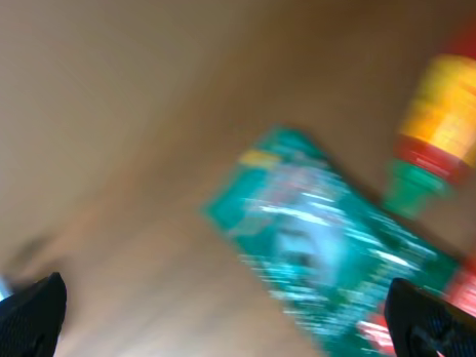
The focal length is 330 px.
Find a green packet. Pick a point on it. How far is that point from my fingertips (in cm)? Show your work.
Where the fingertips would meet: pixel (224, 293), depth: about 9.5 cm
Green packet: pixel (325, 248), depth: about 31.1 cm
Forward = object depth - fingertip depth = 31.1 - 9.5 = 21.6 cm
Right of the fingertips: about 9.4 cm
Down from the fingertips: about 3.8 cm
Straight-line distance = sqrt(forward^2 + right^2 + down^2) = sqrt(21.6^2 + 9.4^2 + 3.8^2) = 23.9 cm
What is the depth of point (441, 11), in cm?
34.9
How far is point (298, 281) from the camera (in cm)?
31.7
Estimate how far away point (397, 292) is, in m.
0.09
